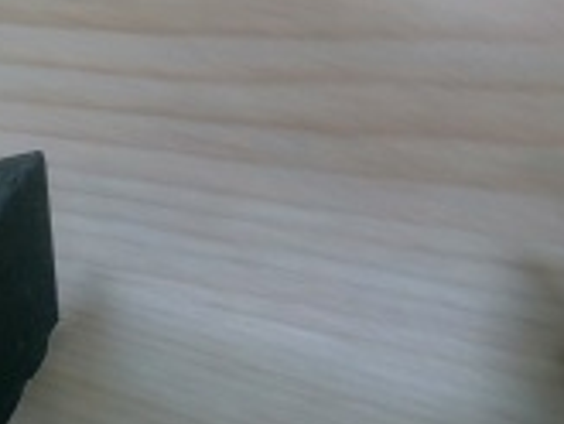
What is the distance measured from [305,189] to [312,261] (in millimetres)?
12

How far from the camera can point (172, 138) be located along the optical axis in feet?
0.399

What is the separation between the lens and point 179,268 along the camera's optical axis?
11.2 cm

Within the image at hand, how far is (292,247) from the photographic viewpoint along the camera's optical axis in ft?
0.373

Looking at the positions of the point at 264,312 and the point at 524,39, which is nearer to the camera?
the point at 264,312

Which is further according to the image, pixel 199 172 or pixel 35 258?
pixel 199 172

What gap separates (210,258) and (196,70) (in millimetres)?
35

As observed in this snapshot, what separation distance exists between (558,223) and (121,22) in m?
0.082

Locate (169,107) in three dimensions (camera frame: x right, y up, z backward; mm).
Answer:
(-19, 18, -124)

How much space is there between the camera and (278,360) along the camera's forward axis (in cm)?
10.6

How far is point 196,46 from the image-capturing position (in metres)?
0.129

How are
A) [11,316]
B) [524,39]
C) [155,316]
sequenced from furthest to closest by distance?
[524,39]
[155,316]
[11,316]

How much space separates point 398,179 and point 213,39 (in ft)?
0.136

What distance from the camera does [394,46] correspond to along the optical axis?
0.426 feet

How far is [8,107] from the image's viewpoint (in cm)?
12.4

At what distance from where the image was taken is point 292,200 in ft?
0.384

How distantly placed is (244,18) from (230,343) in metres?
0.059

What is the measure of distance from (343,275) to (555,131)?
44mm

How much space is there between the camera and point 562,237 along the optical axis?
0.115 metres

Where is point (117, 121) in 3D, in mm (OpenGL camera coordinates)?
(-27, 15, -123)

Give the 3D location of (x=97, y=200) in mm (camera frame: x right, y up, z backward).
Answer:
(-29, 2, -117)

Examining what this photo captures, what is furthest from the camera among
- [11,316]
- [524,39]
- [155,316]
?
[524,39]
